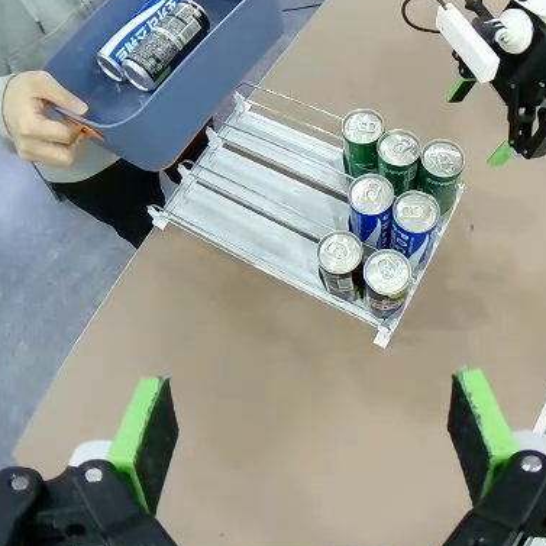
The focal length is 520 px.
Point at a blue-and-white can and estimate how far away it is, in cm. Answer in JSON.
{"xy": [416, 213], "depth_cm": 56.2}
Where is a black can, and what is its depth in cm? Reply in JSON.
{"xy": [181, 29], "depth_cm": 57.1}
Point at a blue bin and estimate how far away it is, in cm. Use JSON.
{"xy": [145, 126], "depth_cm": 49.4}
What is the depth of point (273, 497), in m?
0.578
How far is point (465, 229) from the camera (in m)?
0.699
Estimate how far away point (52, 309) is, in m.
1.669
